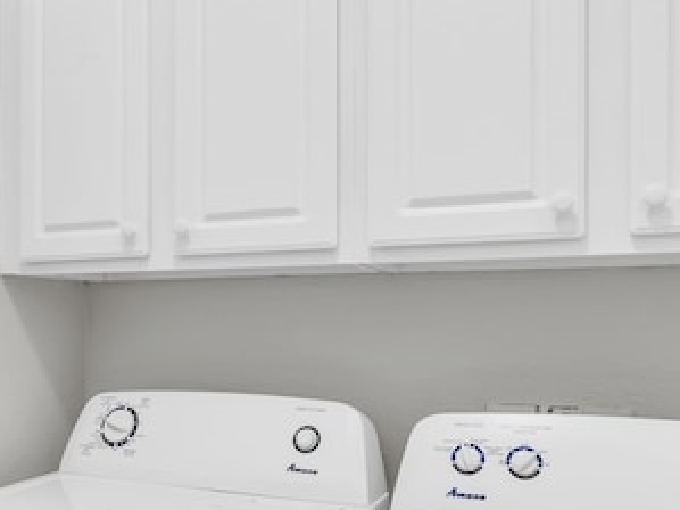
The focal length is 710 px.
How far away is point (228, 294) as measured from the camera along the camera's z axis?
5.76 ft

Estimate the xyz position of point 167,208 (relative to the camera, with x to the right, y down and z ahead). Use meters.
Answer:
(-0.36, -0.09, 1.44)

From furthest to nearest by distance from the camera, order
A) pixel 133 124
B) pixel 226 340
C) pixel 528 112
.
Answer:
1. pixel 226 340
2. pixel 133 124
3. pixel 528 112

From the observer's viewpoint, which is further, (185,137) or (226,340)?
(226,340)

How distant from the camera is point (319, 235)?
1.33 m

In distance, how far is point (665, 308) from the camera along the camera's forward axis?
1.46 meters

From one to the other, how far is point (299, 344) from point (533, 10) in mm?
848

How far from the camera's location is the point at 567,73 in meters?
1.21

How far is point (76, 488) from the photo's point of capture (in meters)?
1.45

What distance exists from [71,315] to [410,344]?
0.90 m

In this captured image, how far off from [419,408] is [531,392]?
9.2 inches

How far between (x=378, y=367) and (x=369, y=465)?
28 centimetres

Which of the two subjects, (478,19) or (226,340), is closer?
(478,19)

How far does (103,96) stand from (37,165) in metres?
0.22

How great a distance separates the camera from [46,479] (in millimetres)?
1536

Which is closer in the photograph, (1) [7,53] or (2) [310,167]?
(2) [310,167]

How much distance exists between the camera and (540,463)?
4.12ft

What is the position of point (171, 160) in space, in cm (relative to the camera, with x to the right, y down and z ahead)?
(-34, -19, 144)

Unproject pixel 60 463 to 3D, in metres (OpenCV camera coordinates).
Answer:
(-0.71, 0.53, 1.69)

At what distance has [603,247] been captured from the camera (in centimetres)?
119

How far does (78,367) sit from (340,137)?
1.00 meters

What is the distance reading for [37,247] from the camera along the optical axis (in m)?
1.52

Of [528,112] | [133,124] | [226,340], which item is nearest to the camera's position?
[528,112]
